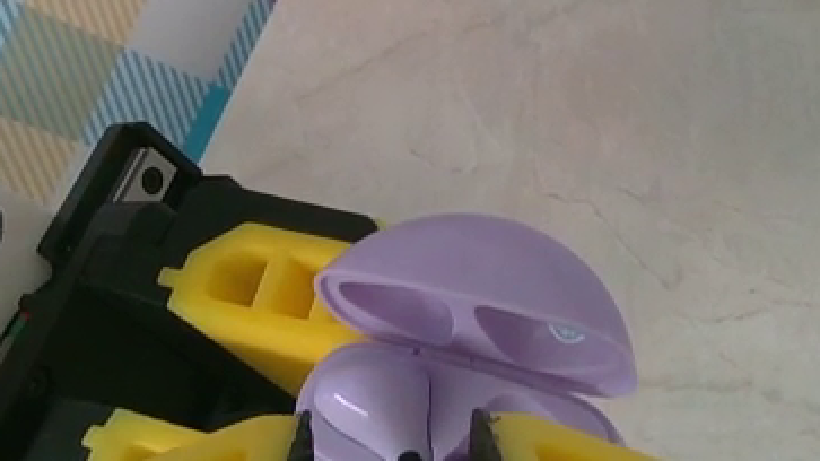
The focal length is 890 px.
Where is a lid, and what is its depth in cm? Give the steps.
Position in the image: (468, 285)
Edge pixels: (343, 252), (626, 330)
Size in the image = √((626 - 343)² + (330 - 252)²) = 294 px
True size ≈ 4.0 cm
Distance = focal length × true size / size in the image = 890 × 4.0 / 294 = 12.1 cm
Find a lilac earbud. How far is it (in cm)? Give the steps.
Position in the image: (378, 405)
Edge pixels: (372, 362), (372, 450)
Size in the image = 450 - 362 = 88 px
True size ≈ 1.2 cm
Distance = focal length × true size / size in the image = 890 × 1.2 / 88 = 12.1 cm
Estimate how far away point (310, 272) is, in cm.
15.3
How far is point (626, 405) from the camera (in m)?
0.38
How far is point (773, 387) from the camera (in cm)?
34.0
